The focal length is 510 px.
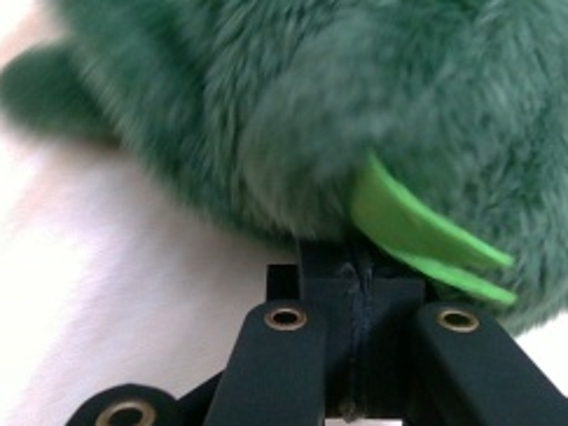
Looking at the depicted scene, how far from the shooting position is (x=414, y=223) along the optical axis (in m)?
0.076

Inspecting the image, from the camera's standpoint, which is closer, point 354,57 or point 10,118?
point 354,57

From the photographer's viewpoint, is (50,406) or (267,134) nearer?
(267,134)

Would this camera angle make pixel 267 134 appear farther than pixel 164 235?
No

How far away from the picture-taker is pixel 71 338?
0.108 metres

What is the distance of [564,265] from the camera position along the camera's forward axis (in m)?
0.079

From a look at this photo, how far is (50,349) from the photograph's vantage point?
0.106 meters

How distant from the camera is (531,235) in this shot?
0.077 meters

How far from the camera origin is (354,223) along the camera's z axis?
0.082 m

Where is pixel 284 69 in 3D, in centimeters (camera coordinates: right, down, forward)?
(0.0, -2.1, 7.5)

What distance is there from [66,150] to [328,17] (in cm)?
8.1

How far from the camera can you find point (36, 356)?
0.105 meters

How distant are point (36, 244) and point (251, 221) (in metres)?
0.055

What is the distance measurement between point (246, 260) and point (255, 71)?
0.153 feet

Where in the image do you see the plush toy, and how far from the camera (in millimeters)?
(407, 66), 72 millimeters

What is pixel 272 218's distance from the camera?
87mm

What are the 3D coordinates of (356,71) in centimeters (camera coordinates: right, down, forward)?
(1.0, -2.0, 7.2)

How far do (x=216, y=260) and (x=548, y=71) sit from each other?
0.077m
